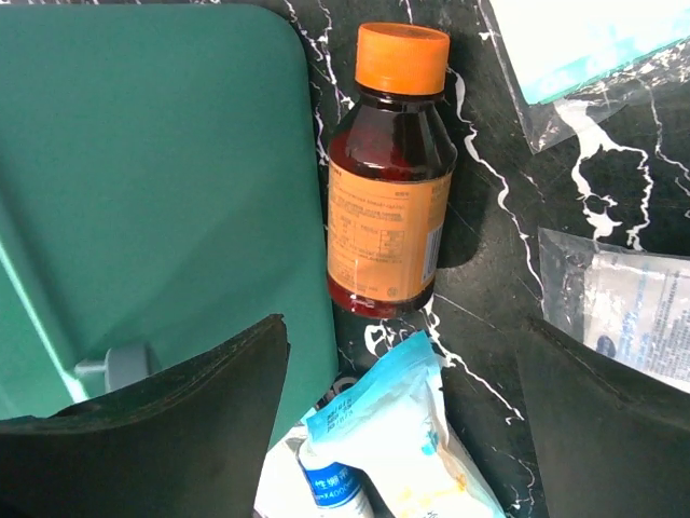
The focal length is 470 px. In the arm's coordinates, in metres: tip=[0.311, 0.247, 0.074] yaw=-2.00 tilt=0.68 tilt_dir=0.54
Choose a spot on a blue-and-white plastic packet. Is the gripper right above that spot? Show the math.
Blue-and-white plastic packet: at (382, 431)
Where the gripper would land: (479, 252)
Offset right in the image ≈ -0.029 m
Offset up in the image ≈ -0.091 m
Image right, in the arm's axes = (cos(yaw), sin(yaw)) = (cos(-2.00), sin(-2.00)) = (-0.416, -0.909)
Image up, in the arm's axes = (-sin(yaw), cos(yaw)) = (0.909, -0.416)
Move = offset right × image right + offset up × image up = -0.029 × (-0.416, -0.909) + (-0.091) × (0.909, -0.416) = (-0.071, 0.064) m
New position = tip + move = (0.311, 0.247) + (-0.071, 0.064) = (0.240, 0.311) m
Distance to move = √((-0.071)² + 0.064²) = 0.096 m
Lined up (within 0.02 m)? 0.096 ≥ 0.02, so no
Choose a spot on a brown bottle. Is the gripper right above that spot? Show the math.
Brown bottle: at (391, 148)
Where the gripper would land: (479, 252)
Offset right in the image ≈ -0.016 m
Offset up in the image ≈ 0.049 m
Image right, in the arm's axes = (cos(yaw), sin(yaw)) = (cos(-2.00), sin(-2.00)) = (-0.416, -0.909)
Image up, in the arm's axes = (-sin(yaw), cos(yaw)) = (0.909, -0.416)
Move = offset right × image right + offset up × image up = -0.016 × (-0.416, -0.909) + 0.049 × (0.909, -0.416) = (0.051, -0.006) m
New position = tip + move = (0.311, 0.247) + (0.051, -0.006) = (0.362, 0.241) m
Distance to move = √(0.051² + (-0.006)²) = 0.051 m
Lined up (within 0.02 m)? 0.051 ≥ 0.02, so no
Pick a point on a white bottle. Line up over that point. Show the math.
White bottle: at (337, 491)
Where the gripper would land: (479, 252)
Offset right in the image ≈ -0.074 m
Offset up in the image ≈ -0.186 m
Image right, in the arm's axes = (cos(yaw), sin(yaw)) = (cos(-2.00), sin(-2.00)) = (-0.416, -0.909)
Image up, in the arm's axes = (-sin(yaw), cos(yaw)) = (0.909, -0.416)
Move = offset right × image right + offset up × image up = -0.074 × (-0.416, -0.909) + (-0.186) × (0.909, -0.416) = (-0.138, 0.145) m
New position = tip + move = (0.311, 0.247) + (-0.138, 0.145) = (0.173, 0.392) m
Distance to move = √((-0.138)² + 0.145²) = 0.200 m
Lined up before the move (within 0.02 m)? 0.200 ≥ 0.02, so no
